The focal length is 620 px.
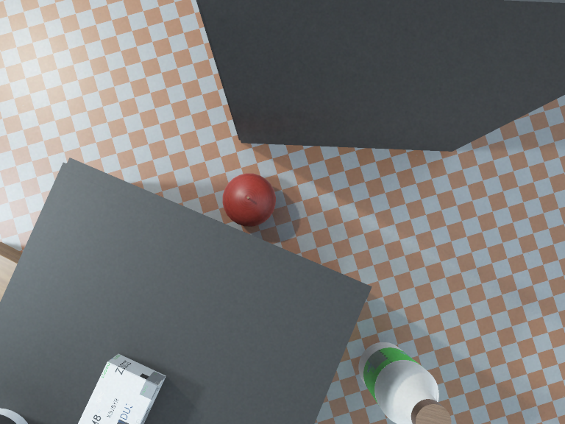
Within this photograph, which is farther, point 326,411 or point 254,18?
point 326,411

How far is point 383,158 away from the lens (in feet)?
2.500

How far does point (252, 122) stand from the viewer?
0.627 metres

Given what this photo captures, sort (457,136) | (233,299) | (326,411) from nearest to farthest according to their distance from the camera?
(233,299)
(457,136)
(326,411)

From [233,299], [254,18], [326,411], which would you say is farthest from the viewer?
[326,411]

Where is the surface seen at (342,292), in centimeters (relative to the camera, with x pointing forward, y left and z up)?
(53.5, -5.1, -6.9)

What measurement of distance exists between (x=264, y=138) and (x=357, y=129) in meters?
0.127

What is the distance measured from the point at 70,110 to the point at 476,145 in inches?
19.53

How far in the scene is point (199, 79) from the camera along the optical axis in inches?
30.03

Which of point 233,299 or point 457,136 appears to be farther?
point 457,136

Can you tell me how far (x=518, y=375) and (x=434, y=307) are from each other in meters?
0.130

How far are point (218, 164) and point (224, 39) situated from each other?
0.391 metres

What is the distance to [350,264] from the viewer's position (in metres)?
0.755

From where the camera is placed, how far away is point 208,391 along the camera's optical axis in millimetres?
529

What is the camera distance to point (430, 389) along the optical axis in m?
0.582

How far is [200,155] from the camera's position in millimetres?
758

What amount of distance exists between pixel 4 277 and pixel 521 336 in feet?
1.976

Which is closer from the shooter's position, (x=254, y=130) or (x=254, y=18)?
(x=254, y=18)

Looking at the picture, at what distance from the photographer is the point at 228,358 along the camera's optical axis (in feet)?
1.742

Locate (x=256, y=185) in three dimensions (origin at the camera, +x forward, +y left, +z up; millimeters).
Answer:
(704, 29, 30)

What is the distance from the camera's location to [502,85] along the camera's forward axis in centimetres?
45.2

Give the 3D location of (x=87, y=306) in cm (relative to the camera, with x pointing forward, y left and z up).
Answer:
(53.1, 16.6, -8.0)
